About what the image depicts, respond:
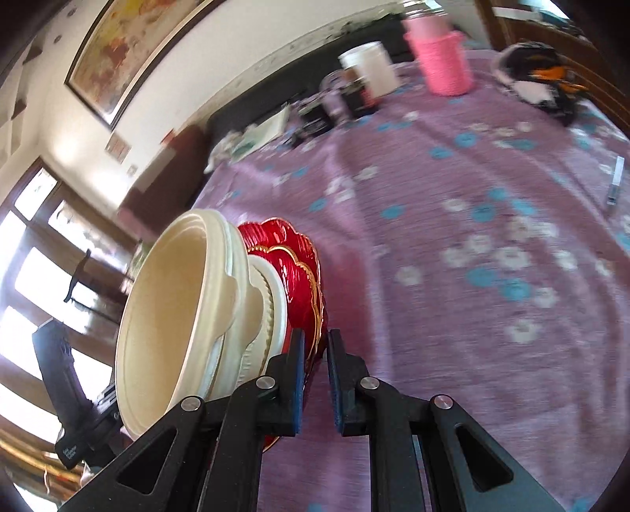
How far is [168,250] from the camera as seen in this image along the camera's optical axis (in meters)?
0.165

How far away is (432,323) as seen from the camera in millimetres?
145

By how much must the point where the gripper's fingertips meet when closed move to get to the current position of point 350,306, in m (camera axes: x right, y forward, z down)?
(0.028, 0.052, -0.011)

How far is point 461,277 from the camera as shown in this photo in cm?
14.8

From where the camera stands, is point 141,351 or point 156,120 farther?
point 156,120

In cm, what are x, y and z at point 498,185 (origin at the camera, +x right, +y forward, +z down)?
(16.7, 15.8, -7.8)

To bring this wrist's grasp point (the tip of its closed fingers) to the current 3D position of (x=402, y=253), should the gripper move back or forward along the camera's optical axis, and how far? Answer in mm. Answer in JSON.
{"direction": "forward", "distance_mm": 57}

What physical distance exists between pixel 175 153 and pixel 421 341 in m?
1.800

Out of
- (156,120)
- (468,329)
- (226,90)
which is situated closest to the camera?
(468,329)

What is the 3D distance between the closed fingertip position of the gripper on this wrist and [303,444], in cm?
8.7

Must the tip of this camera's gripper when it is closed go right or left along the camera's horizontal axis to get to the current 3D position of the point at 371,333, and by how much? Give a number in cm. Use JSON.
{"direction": "right", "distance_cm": 4.0}

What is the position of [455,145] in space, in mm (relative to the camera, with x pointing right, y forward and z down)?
(158, 204, -138)

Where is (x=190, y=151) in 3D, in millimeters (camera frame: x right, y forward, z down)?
(-885, 1460, -884)

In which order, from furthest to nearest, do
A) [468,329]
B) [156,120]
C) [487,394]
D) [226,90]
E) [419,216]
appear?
[156,120] > [226,90] > [419,216] > [468,329] > [487,394]

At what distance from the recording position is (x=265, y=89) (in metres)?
1.197

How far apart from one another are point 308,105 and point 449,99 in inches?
9.59

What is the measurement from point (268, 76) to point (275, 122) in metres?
1.095

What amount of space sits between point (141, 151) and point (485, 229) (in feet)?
8.791

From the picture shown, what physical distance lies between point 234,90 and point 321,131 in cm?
155.8

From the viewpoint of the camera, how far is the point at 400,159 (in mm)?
241

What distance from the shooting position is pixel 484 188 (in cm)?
16.5

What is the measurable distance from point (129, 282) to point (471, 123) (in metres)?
1.986

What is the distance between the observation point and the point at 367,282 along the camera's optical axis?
18.2 cm

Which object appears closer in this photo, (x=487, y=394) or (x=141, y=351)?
(x=487, y=394)

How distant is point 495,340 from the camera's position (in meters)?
0.114

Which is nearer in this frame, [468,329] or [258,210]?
[468,329]

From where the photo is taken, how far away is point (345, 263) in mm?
206
